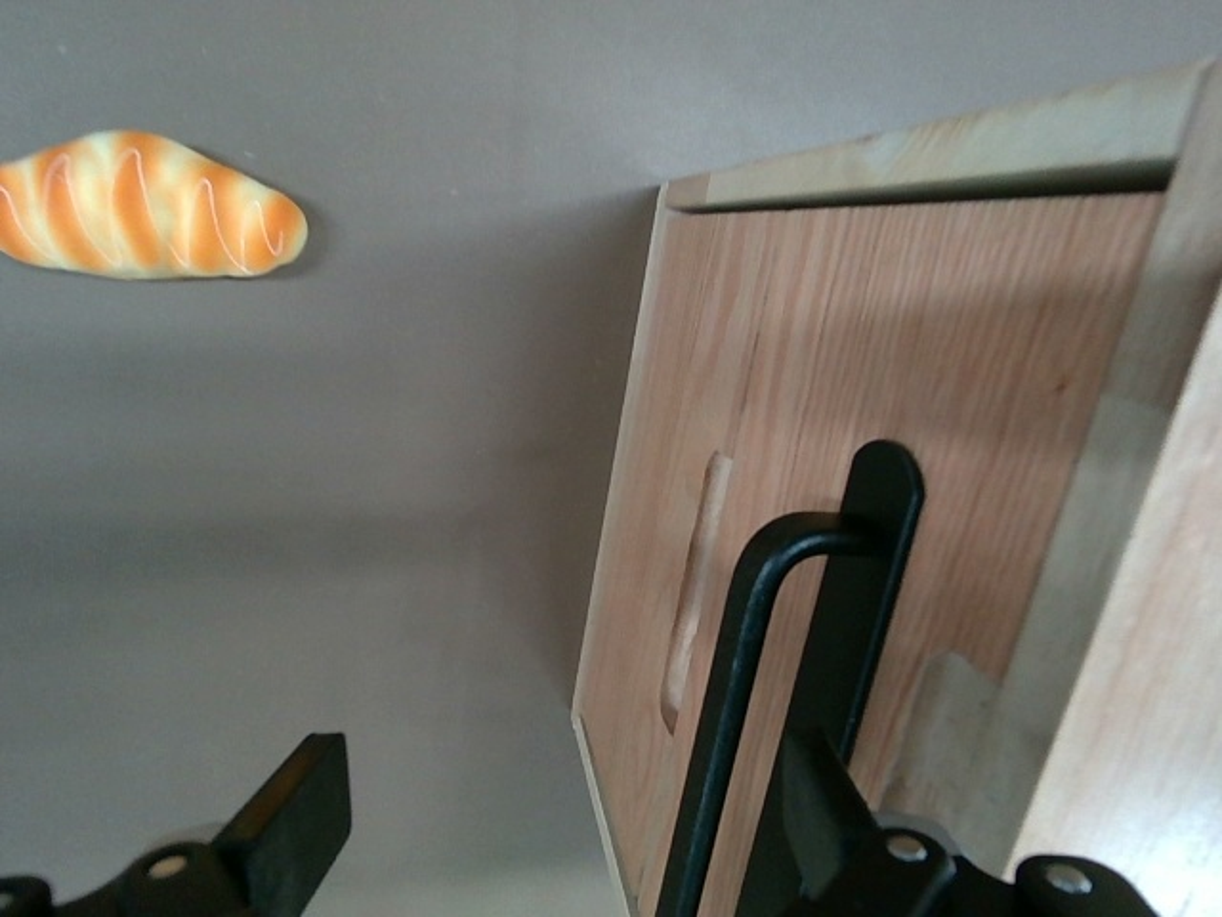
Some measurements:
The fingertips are 10.7 in off the table.
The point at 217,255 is 1.0 in above the table.
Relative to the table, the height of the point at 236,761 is 0.0 in.
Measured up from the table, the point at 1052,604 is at 12.4 in.
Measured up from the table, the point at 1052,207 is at 11.2 in.
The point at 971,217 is 10.3 in above the table.
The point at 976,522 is 11.4 in above the table.
